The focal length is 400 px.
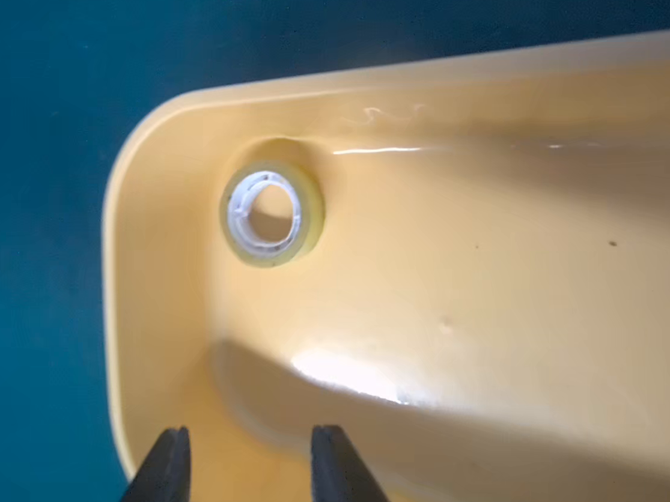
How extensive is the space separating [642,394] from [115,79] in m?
0.262

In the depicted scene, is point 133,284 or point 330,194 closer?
point 133,284

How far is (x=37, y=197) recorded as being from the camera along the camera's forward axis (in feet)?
0.777

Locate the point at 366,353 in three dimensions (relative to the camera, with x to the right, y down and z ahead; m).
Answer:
(0.011, 0.041, 0.183)

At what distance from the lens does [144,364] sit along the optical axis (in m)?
0.153

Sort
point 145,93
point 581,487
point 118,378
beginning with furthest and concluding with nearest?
point 145,93
point 581,487
point 118,378

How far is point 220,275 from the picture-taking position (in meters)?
0.187

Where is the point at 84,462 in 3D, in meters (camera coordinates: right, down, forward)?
(-0.174, 0.139, 0.254)

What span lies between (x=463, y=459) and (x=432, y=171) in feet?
0.346

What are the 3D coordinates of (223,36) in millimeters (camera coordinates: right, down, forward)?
(-54, -97, 185)

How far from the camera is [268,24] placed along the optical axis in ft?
0.584

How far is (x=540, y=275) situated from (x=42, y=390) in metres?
0.311

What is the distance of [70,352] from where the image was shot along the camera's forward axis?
245mm

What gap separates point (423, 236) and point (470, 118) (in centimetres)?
4.3

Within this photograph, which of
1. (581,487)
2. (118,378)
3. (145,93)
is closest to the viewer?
(118,378)

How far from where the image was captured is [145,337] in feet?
0.503

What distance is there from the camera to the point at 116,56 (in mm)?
204

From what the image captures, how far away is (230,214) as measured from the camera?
0.165 metres

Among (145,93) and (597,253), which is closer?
(597,253)

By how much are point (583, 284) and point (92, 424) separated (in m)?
0.277

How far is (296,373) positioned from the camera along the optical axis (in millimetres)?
193

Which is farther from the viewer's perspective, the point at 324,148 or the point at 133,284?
the point at 324,148

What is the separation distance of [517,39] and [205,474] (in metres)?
0.190
